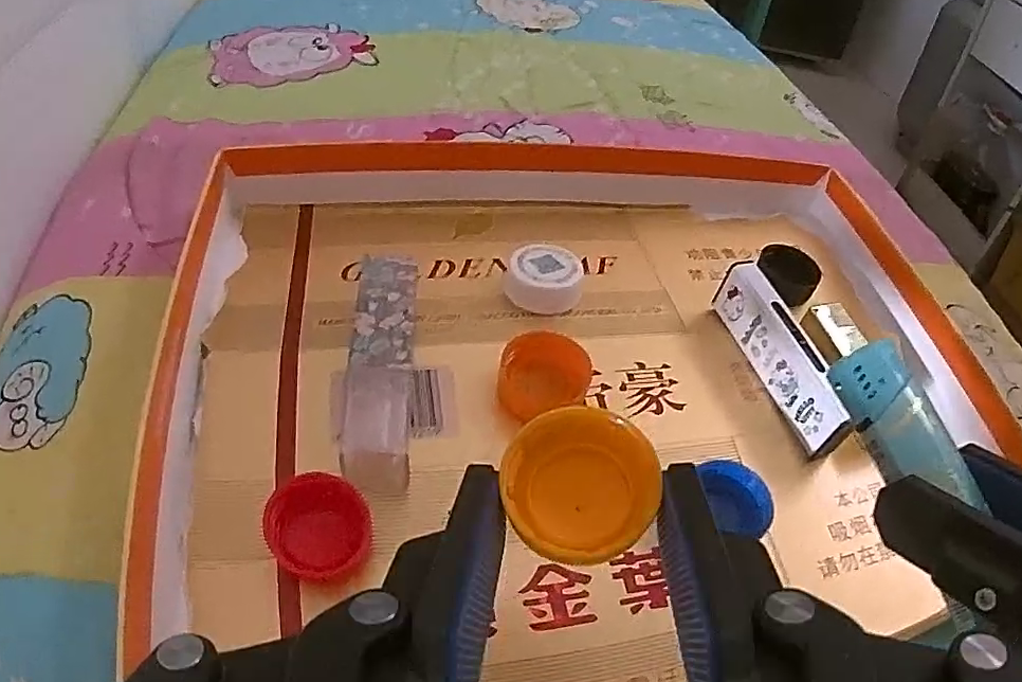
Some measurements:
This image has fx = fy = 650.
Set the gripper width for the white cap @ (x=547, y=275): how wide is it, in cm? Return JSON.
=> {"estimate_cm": 2.9}
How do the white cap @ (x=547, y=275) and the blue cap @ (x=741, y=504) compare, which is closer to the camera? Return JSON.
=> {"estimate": "blue cap"}
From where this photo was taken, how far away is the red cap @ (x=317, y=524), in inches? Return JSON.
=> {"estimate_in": 6.5}
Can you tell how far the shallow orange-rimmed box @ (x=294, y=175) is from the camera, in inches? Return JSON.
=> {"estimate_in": 10.0}
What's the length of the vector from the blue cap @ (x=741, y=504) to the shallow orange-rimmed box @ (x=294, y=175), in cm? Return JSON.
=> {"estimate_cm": 21.8}
